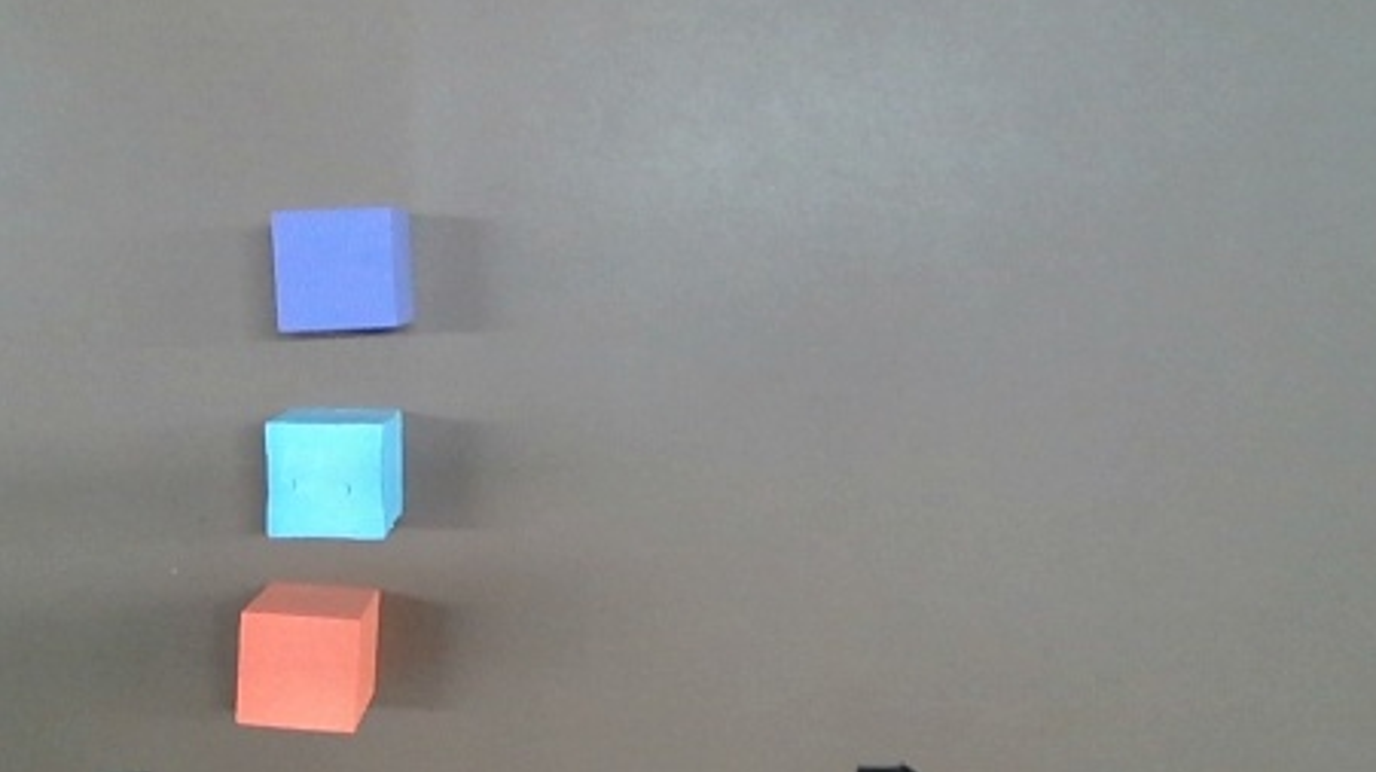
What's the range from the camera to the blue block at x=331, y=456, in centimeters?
60.1 centimeters
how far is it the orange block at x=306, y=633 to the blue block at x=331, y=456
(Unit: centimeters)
9.3 centimeters
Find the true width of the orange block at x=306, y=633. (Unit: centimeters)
6.8 centimeters
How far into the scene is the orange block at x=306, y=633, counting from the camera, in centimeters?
60.6 centimeters
